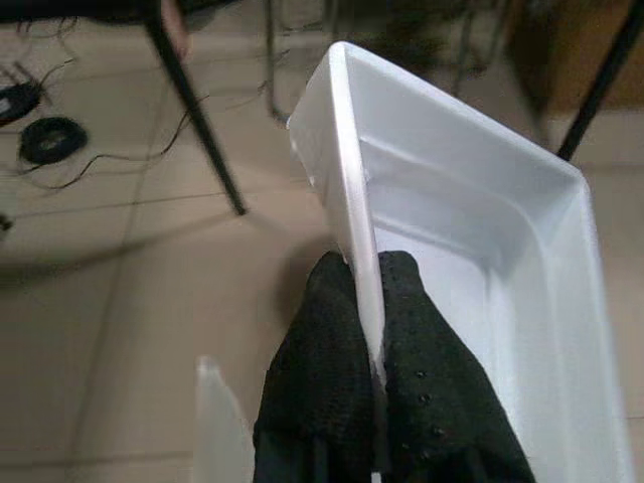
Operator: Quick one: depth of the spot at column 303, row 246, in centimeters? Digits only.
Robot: 86.2
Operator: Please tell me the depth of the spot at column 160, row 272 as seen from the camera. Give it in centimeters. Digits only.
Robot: 87.8
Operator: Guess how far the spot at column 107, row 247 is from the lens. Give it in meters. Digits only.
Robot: 0.922
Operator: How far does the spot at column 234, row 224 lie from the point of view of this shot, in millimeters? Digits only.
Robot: 906
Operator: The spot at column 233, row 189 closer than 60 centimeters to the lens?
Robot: no
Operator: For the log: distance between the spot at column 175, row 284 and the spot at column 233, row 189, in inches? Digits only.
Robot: 9.2
